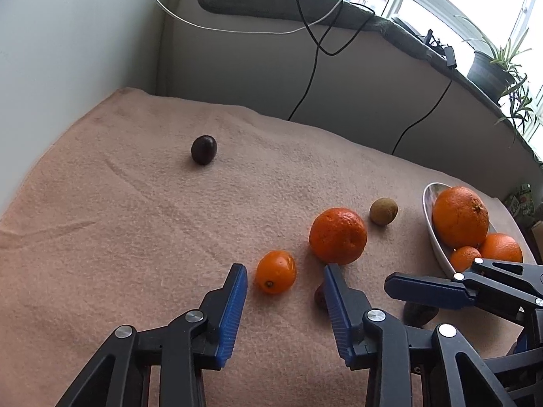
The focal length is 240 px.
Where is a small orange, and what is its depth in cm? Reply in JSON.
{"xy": [276, 272], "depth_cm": 13.3}
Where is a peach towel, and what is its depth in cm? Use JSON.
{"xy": [112, 241], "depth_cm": 12.4}
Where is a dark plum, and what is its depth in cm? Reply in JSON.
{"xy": [203, 149], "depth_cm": 19.0}
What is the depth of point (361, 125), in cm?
44.8
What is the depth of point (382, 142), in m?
0.48
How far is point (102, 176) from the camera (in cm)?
15.2
